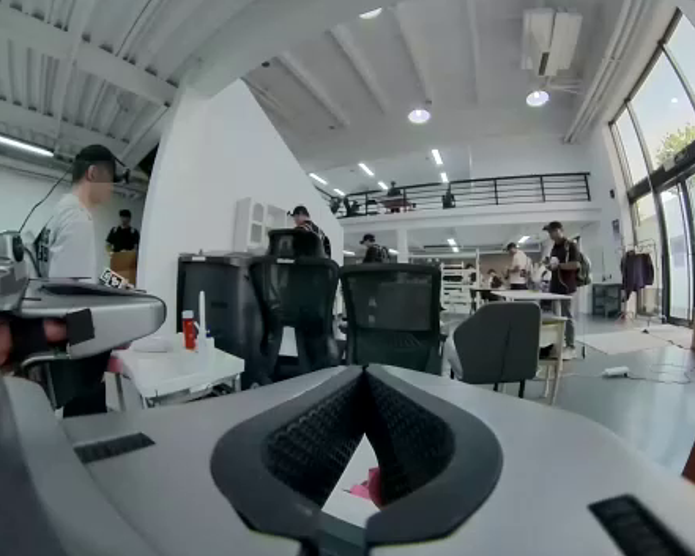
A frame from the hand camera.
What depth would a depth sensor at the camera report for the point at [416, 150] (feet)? 17.6
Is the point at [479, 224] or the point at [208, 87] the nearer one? point at [208, 87]
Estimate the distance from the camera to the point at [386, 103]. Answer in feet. 16.2
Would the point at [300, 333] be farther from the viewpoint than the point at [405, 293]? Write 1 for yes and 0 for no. 1
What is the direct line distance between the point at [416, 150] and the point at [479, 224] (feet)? 8.2
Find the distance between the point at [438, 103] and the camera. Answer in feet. 14.9
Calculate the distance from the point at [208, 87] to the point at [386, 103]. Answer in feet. 16.6
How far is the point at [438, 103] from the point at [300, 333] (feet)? 20.0
